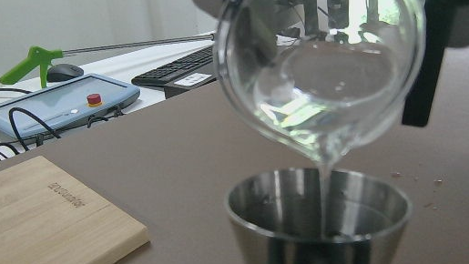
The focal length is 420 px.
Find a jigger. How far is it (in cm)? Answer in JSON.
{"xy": [318, 252], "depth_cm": 8.8}
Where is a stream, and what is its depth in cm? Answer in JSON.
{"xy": [323, 176], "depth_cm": 12.4}
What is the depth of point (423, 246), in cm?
39.4
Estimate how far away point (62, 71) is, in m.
1.164
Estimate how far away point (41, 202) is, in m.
0.453
